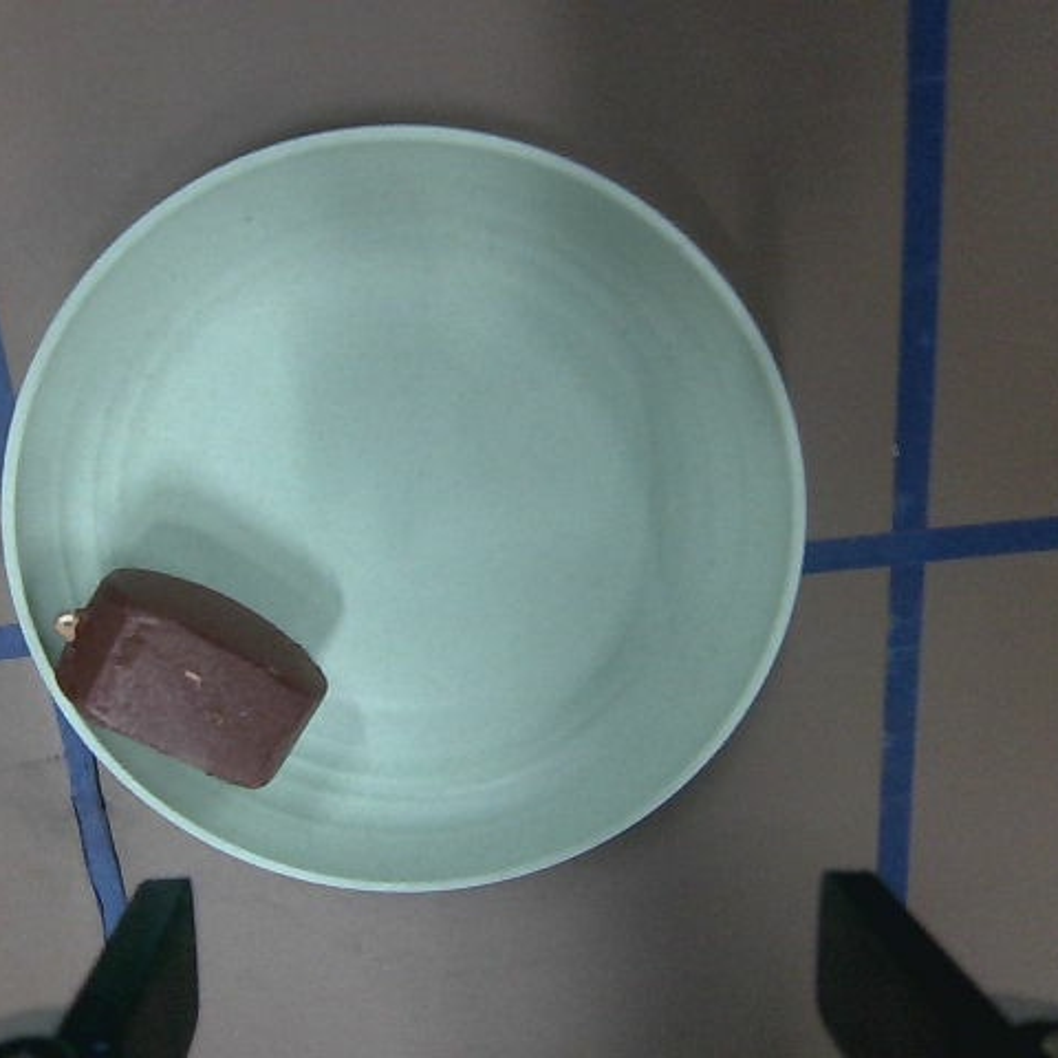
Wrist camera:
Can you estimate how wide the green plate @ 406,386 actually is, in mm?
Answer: 197 mm
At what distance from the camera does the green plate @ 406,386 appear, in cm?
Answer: 26.6 cm
